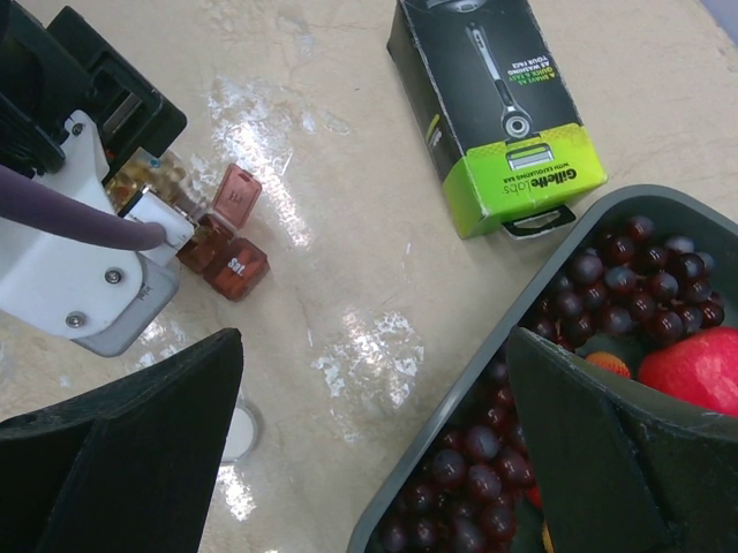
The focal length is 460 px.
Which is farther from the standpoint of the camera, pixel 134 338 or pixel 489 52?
pixel 489 52

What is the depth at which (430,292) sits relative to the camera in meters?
0.339

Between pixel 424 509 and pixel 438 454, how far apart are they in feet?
0.102

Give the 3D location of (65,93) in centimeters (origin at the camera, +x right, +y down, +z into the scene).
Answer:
(-11.5, -6.9, 16.4)

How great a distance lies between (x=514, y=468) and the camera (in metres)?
0.261

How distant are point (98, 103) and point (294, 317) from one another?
18.5 centimetres

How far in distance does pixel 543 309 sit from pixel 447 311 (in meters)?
0.068

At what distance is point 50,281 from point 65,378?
199mm

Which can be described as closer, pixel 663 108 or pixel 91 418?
pixel 91 418

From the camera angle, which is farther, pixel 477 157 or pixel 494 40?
pixel 494 40

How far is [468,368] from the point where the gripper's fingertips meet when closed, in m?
0.132

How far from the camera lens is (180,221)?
0.499ft

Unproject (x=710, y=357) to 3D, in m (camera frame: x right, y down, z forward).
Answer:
(0.206, 0.046, 0.278)

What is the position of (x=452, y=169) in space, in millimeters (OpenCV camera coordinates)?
(53, -81, 322)

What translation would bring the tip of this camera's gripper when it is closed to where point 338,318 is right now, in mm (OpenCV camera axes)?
(-27, 7, 179)

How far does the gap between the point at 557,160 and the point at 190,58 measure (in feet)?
0.970

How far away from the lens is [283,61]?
36.9 cm

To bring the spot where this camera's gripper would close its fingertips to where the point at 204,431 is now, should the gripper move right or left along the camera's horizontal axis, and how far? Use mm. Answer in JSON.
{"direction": "left", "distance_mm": 43}

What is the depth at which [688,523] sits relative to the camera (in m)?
0.065

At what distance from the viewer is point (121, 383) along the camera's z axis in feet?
0.313

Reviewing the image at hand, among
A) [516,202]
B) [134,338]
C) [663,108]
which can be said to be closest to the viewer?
[134,338]

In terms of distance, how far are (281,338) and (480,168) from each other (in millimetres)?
180

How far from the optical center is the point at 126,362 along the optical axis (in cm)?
30.8

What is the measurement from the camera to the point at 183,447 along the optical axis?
0.103 m

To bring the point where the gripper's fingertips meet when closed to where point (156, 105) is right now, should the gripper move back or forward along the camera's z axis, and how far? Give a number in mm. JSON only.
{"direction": "forward", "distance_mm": 31}

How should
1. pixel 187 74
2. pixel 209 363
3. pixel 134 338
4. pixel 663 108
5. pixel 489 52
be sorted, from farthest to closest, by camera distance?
pixel 663 108 > pixel 187 74 > pixel 489 52 > pixel 134 338 > pixel 209 363

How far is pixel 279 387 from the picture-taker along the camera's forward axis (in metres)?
0.314
